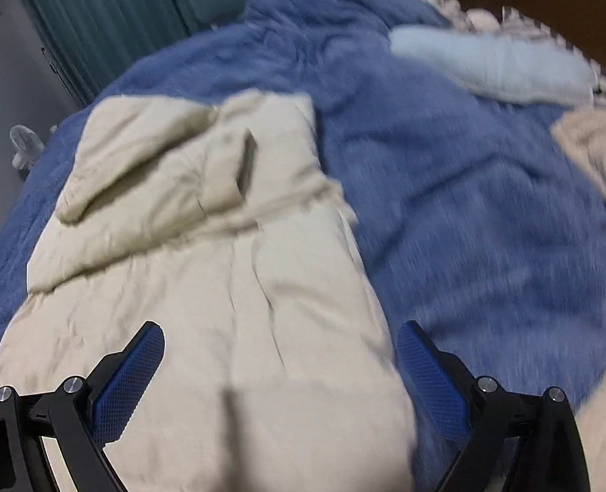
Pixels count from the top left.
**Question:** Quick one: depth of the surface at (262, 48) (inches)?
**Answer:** 26.1

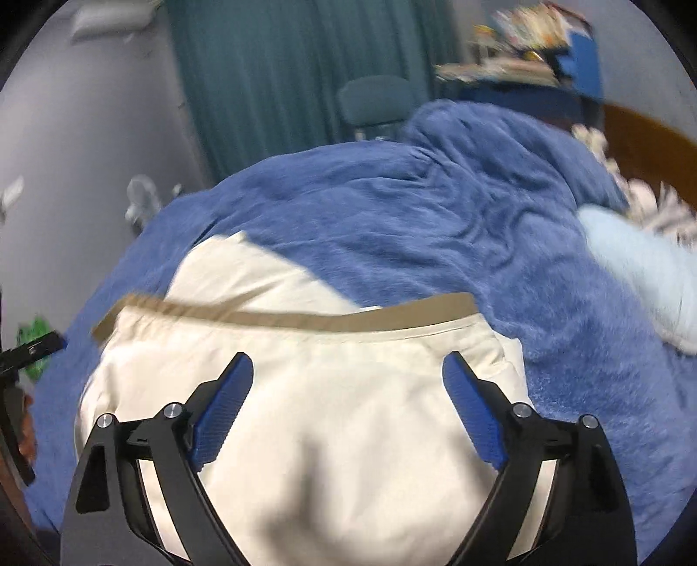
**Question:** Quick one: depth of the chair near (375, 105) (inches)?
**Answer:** 40.8

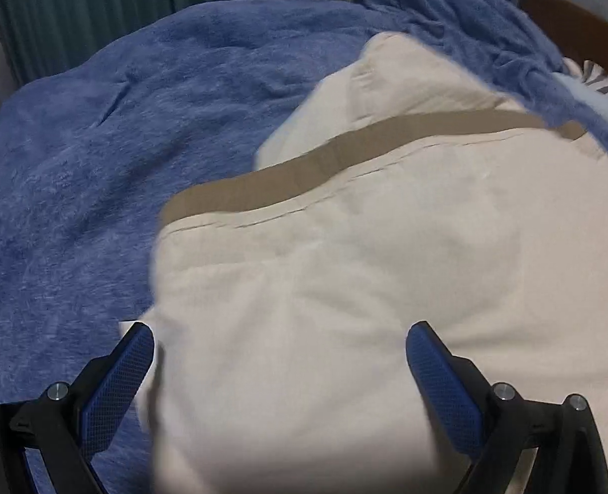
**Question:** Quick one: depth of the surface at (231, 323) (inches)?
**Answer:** 4.5

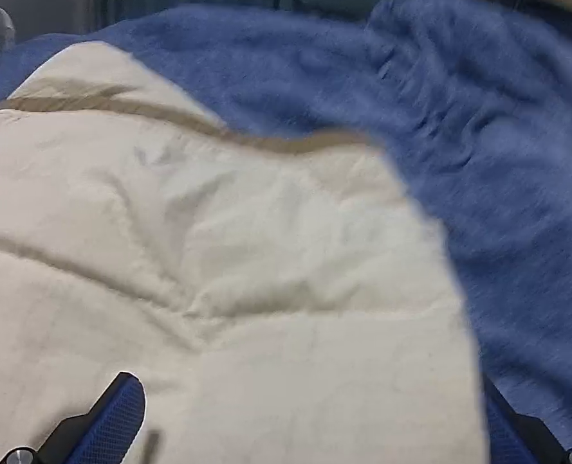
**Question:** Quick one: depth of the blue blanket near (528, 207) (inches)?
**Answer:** 12.1

